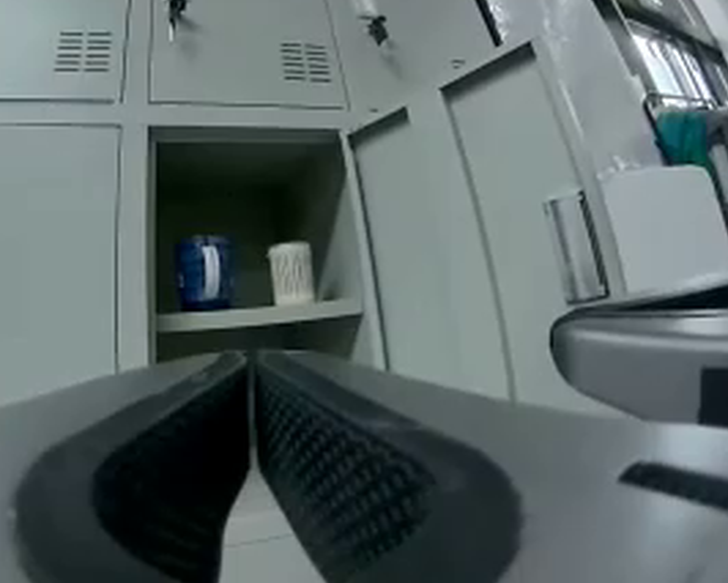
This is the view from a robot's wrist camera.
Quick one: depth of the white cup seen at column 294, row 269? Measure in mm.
521 mm
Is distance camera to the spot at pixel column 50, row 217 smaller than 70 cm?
Yep
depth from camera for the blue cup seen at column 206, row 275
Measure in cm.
47.1 cm
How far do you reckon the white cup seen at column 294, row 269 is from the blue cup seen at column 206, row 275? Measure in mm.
110 mm
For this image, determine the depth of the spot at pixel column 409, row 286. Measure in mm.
481 mm
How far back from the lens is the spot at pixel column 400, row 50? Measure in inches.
21.9 in
